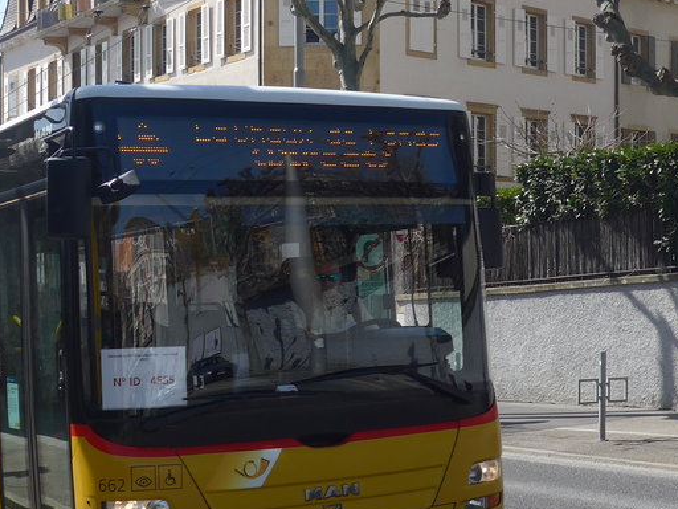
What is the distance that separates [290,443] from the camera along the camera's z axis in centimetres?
698

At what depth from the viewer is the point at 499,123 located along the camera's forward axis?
3935cm

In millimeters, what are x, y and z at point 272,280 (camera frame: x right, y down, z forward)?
(-342, 132, 7082)

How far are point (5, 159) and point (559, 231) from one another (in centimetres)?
1590

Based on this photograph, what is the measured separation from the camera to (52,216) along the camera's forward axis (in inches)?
259

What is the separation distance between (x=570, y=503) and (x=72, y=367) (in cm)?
579

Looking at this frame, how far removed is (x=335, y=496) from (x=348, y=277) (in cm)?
113

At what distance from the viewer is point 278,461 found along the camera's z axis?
274 inches

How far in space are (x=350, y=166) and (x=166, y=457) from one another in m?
1.88

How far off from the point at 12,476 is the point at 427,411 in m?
2.45

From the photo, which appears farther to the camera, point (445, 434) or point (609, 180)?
point (609, 180)

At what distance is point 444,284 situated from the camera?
7649 mm

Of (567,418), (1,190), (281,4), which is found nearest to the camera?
(1,190)

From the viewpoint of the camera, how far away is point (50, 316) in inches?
283

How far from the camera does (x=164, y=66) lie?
41242 millimetres

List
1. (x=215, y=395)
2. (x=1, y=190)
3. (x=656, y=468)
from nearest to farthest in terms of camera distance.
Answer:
(x=215, y=395)
(x=1, y=190)
(x=656, y=468)

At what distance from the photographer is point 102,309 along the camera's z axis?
22.2ft

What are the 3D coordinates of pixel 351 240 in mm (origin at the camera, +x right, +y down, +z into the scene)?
(65, -73, 7353)

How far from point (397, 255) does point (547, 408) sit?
15367 mm

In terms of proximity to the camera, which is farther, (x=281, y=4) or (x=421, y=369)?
(x=281, y=4)

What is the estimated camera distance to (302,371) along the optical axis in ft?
23.2

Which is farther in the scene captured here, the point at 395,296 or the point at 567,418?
the point at 567,418

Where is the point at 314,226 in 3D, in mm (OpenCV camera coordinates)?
(-129, -149, 7262)
